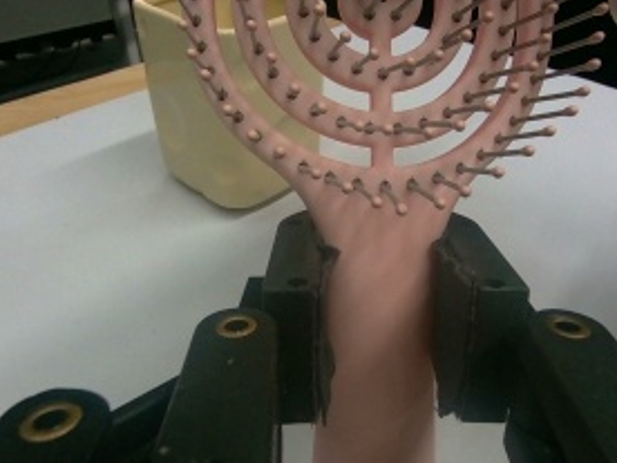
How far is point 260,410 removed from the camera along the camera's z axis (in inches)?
2.22

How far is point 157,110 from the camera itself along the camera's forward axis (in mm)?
286

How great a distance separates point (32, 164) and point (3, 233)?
0.072m

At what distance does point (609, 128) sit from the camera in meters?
0.397

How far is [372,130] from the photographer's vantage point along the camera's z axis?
84 millimetres

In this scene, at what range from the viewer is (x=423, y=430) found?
0.093m

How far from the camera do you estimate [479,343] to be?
73 millimetres

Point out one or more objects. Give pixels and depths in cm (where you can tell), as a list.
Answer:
- cup (200, 101)
- pink handle (376, 336): 9.3 cm

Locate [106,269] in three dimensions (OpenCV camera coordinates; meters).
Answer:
(-0.107, 0.020, 0.261)

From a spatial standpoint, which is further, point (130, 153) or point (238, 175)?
point (130, 153)

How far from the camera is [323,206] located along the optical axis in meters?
0.091

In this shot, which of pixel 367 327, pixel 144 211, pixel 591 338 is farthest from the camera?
pixel 144 211

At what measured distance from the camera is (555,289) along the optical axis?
0.840 ft

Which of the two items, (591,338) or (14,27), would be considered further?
(14,27)

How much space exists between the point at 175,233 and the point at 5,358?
0.103m

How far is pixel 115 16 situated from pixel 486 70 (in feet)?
6.103

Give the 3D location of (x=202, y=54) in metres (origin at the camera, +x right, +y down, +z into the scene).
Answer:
(-0.018, -0.030, 0.083)
